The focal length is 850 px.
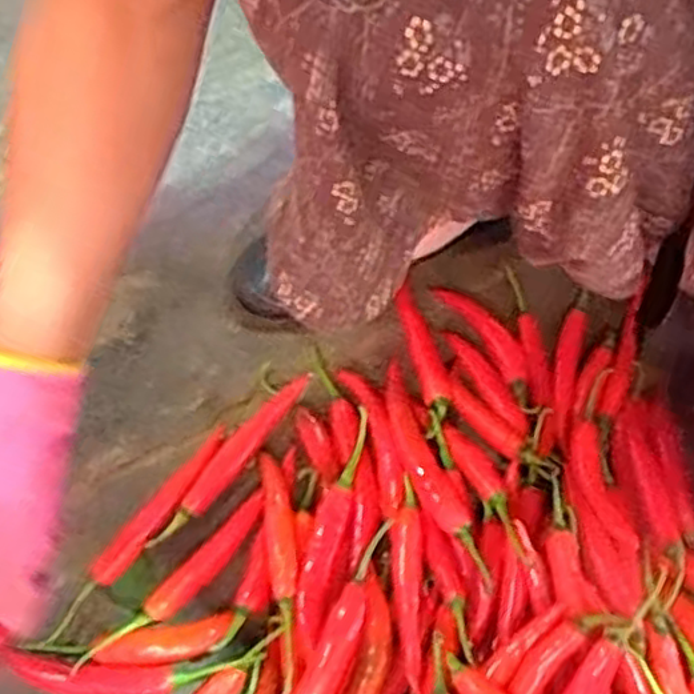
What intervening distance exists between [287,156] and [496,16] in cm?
52.0

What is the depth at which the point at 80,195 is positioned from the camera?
397mm

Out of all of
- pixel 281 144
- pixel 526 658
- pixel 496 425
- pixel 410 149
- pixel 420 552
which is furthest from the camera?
pixel 281 144

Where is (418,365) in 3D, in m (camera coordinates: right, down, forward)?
(0.051, 0.013, 0.600)

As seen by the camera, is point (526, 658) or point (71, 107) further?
point (526, 658)

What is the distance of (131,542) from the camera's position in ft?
1.818

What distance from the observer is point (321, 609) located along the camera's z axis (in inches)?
20.15

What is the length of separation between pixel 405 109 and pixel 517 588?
33.8 centimetres

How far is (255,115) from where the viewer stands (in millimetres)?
746

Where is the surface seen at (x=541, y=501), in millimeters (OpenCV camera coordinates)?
(126, 100, 541)

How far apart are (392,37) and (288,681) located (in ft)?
1.276

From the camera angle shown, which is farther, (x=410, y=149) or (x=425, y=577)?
(x=425, y=577)

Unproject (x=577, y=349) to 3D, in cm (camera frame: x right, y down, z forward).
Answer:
(16.5, 0.2, 60.1)

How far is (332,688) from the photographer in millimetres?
484

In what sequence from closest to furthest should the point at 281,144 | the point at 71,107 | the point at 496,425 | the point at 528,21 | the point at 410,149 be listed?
1. the point at 528,21
2. the point at 410,149
3. the point at 71,107
4. the point at 496,425
5. the point at 281,144

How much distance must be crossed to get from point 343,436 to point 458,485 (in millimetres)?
88

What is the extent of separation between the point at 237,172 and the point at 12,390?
1.135ft

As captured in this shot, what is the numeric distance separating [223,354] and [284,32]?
15.87 inches

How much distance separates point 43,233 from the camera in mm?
396

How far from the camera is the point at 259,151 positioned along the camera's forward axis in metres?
0.722

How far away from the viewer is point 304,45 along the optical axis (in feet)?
0.789

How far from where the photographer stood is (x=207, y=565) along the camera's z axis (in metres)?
0.543
